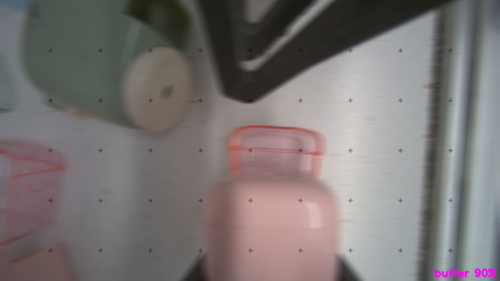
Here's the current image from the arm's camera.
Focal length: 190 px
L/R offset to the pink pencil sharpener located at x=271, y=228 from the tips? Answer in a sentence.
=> Measured left/right from the fingertips, the pink pencil sharpener located at x=271, y=228 sits 0.4 cm to the right.
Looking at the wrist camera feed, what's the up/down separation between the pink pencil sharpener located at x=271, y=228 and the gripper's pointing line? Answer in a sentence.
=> In the tool frame, the up-or-down offset from the tool line to the pink pencil sharpener located at x=271, y=228 is 3.2 cm up.
